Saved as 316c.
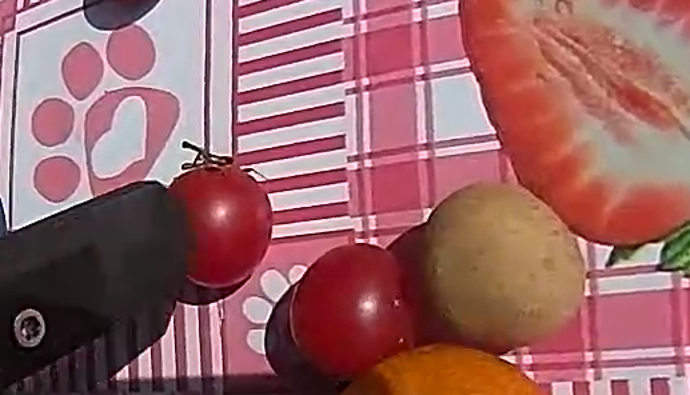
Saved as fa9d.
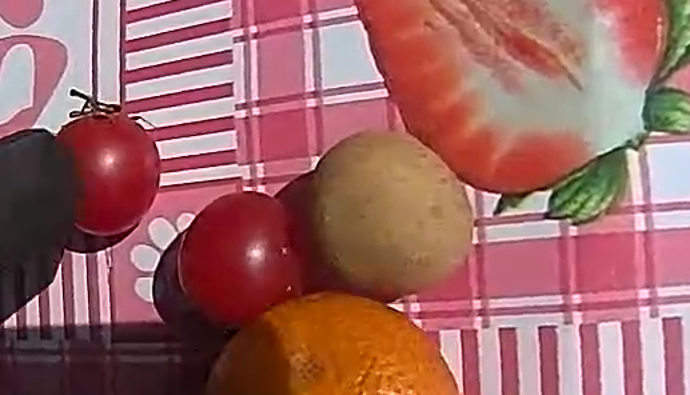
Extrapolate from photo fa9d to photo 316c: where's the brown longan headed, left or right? right
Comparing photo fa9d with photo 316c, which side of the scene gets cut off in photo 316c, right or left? right
